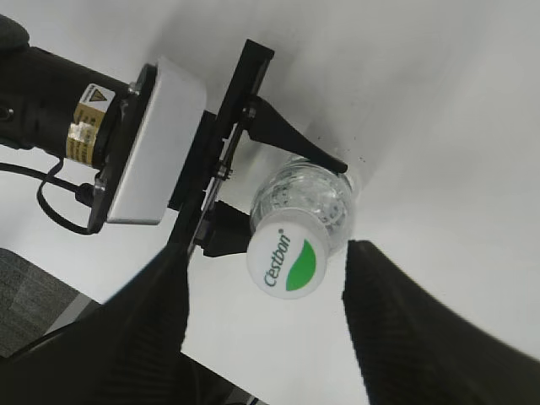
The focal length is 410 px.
- From the camera, how far is the bottle at pixel (x=308, y=198) (m)? Number only.
= 0.219
- Less than 0.38 m between the lens and the cap at pixel (x=287, y=261)? (Y/N)
= Y
- What is the distance between the cap at pixel (x=287, y=261) and the spot at (x=76, y=89), measured point to point (m)? Number only.
= 0.159
- What's the distance between the bottle at pixel (x=308, y=198) and the spot at (x=224, y=65) (m)? Number only.
= 0.159
- What's the depth of the spot at (x=303, y=217) in this frame (m)? Number only.
= 0.166
- I need the actual distance from the spot at (x=445, y=175) to the spot at (x=303, y=217), not the on-screen one. Measure in m. Number only.
= 0.188
- Which of these is closer to the viewer: the spot at (x=322, y=189) or the spot at (x=293, y=148)?
= spot at (x=322, y=189)
- What's the spatial distance between the spot at (x=293, y=148) and the spot at (x=117, y=302) (m)? Number only.
= 0.186
